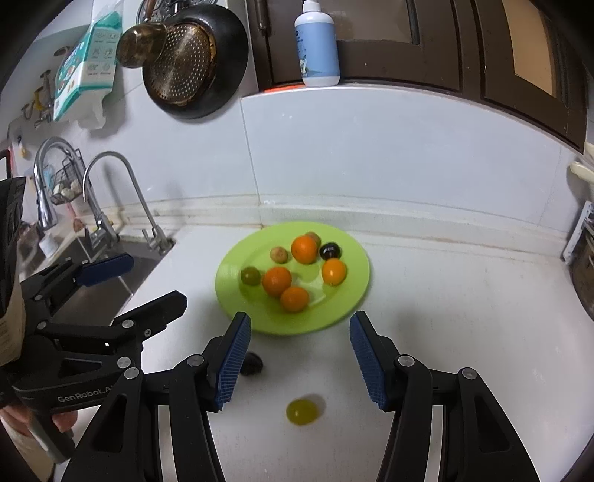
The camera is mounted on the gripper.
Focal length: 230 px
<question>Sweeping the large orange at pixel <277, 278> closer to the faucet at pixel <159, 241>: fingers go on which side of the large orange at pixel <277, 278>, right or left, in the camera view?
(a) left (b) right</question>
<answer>b</answer>
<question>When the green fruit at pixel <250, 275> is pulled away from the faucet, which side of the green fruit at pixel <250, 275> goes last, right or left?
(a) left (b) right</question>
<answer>a</answer>
